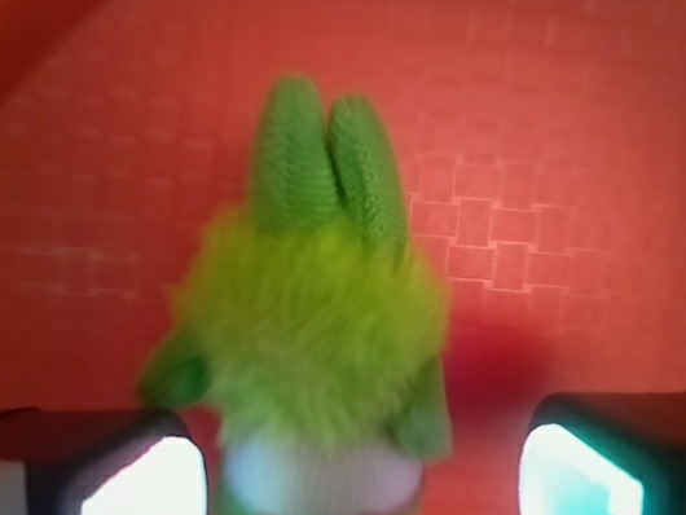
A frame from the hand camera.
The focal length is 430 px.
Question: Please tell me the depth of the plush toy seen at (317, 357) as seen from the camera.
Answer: 5.7 cm.

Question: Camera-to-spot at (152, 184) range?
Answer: 9.0 cm.

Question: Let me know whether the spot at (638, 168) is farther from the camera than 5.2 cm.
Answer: Yes.

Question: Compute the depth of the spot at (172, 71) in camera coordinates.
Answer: 8.9 cm.

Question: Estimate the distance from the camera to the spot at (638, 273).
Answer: 9.3 cm.

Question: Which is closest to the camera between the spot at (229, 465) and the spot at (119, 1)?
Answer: The spot at (229, 465).

